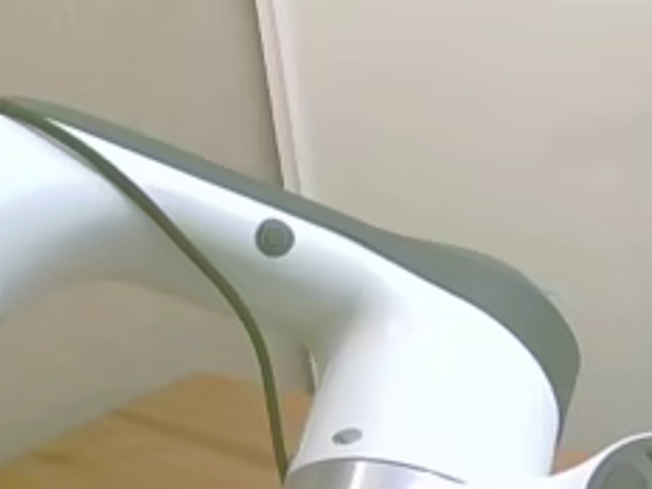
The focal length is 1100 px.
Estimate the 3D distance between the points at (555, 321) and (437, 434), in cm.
7.7
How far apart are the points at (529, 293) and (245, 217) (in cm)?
11.3
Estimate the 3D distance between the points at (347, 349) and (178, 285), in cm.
6.8
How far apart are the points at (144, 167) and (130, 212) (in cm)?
1.8
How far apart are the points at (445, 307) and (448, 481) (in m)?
0.07
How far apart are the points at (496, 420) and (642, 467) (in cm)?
6.6
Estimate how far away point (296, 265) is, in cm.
40.6
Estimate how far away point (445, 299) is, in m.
0.41
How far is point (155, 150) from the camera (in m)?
0.39
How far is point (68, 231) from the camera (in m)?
0.36
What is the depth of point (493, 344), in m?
0.40
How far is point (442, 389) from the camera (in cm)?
38.9
